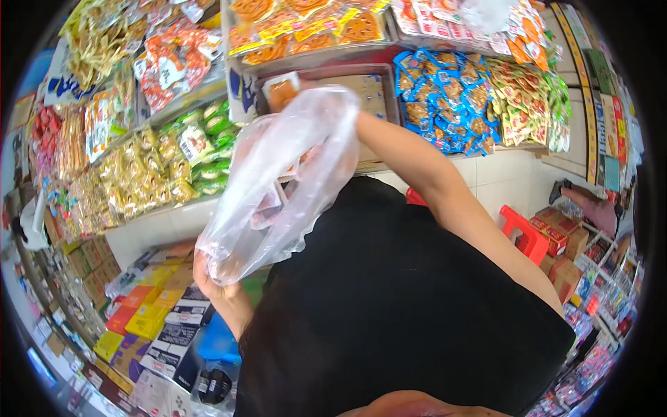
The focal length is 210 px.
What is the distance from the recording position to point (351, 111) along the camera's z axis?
0.244 m

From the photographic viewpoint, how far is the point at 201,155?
44.2 centimetres

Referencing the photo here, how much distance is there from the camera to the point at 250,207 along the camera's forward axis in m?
0.212

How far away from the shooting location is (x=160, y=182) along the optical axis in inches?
17.81

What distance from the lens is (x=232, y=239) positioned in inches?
7.86

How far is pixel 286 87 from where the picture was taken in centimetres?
36.8

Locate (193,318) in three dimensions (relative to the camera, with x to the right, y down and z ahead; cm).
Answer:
(-53.8, 43.1, 67.5)

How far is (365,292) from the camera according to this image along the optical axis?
201.4 cm

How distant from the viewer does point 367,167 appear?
0.480 meters

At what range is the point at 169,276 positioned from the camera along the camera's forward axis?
3.552 ft

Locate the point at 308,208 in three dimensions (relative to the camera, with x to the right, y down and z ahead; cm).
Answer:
(-1.9, -0.6, 25.2)

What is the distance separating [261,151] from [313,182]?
72 mm

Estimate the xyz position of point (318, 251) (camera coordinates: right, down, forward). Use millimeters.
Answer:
(-55, 350, 1961)
